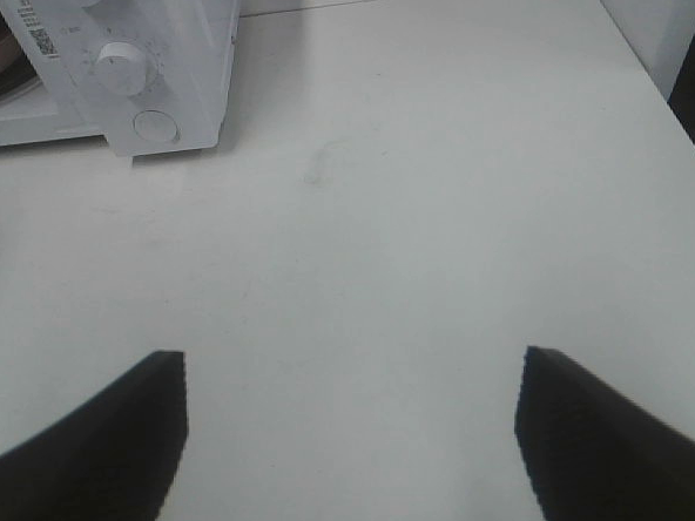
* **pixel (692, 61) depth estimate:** 532 mm.
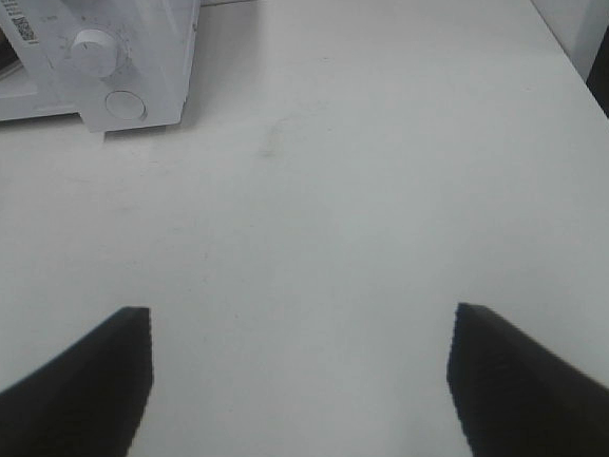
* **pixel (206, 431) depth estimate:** 344 mm.
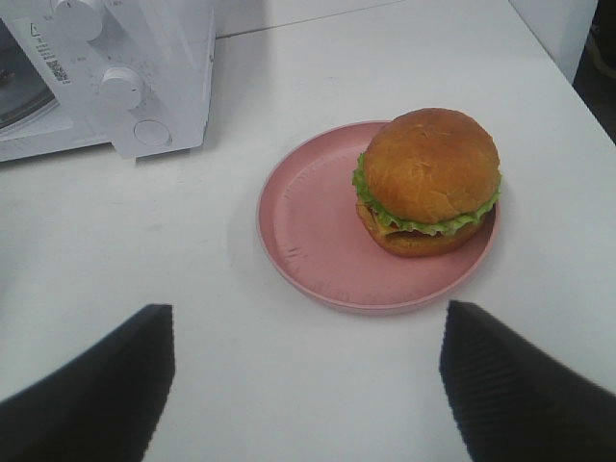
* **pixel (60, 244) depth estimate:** 482 mm.
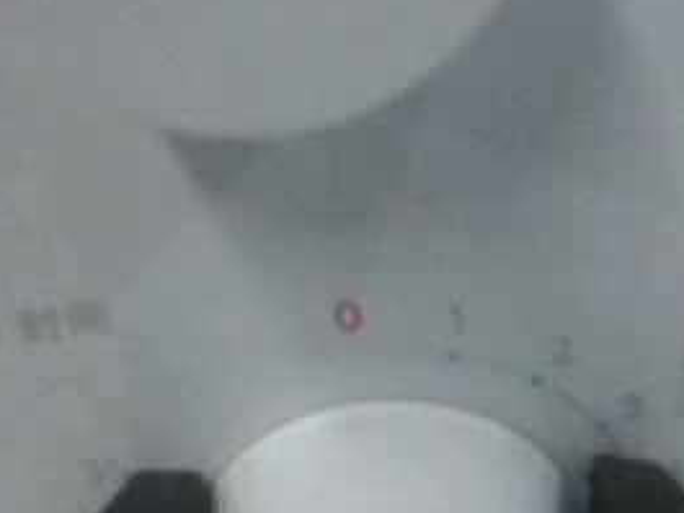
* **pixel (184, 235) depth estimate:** 105 mm.
